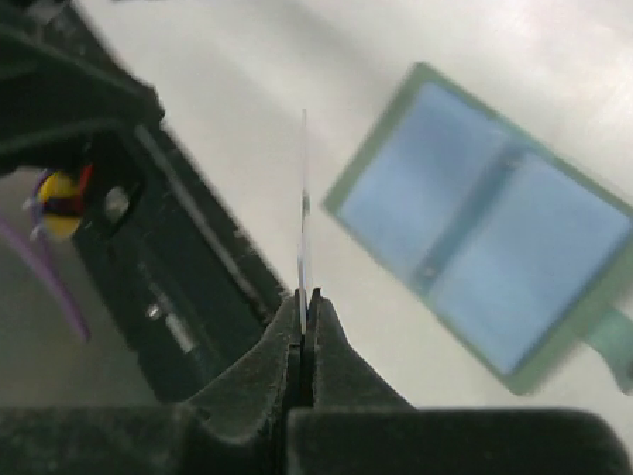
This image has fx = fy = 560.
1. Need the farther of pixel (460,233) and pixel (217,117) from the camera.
Pixel (217,117), by depth.
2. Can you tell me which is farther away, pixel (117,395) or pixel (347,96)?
That's pixel (117,395).
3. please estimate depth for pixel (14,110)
About 180 mm from the camera.
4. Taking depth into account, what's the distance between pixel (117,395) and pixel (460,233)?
They're about 342 mm apart.
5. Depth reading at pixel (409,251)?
It's 302 mm away.
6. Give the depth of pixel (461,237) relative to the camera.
Approximately 284 mm.
